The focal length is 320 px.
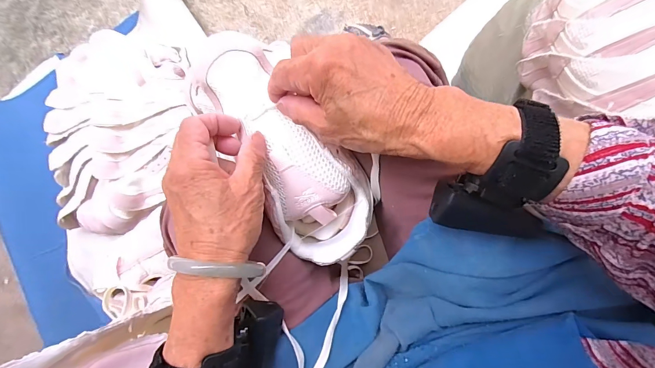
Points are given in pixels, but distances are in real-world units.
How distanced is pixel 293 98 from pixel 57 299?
0.935 m

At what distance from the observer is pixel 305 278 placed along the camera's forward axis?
0.309 m

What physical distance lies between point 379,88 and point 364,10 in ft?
2.039

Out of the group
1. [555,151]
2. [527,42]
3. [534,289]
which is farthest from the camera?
[527,42]

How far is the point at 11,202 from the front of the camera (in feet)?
2.491

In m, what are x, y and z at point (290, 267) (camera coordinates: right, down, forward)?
(-0.034, 0.077, 0.301)

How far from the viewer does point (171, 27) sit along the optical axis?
2.381 ft

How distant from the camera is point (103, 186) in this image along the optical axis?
618mm

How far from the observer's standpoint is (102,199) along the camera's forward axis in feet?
2.066

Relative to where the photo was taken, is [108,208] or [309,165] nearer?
[309,165]

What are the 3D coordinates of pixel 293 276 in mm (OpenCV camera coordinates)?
(-31, 86, 301)

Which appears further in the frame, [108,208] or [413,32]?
[413,32]

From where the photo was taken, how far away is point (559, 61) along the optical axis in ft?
1.054

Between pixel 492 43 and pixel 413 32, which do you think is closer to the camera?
pixel 492 43

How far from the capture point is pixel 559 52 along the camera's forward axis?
32.0cm

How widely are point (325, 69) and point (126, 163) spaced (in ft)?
1.790

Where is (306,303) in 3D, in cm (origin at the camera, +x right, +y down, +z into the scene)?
(-1.9, 11.2, 30.4)

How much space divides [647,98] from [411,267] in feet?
0.780

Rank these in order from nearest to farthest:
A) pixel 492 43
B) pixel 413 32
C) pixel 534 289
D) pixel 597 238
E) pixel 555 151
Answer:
pixel 555 151 < pixel 597 238 < pixel 534 289 < pixel 492 43 < pixel 413 32

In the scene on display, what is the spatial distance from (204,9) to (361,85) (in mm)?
750

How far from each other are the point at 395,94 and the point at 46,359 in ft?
0.986

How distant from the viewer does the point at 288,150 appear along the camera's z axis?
0.267 m

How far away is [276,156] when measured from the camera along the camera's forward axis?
26.9 centimetres
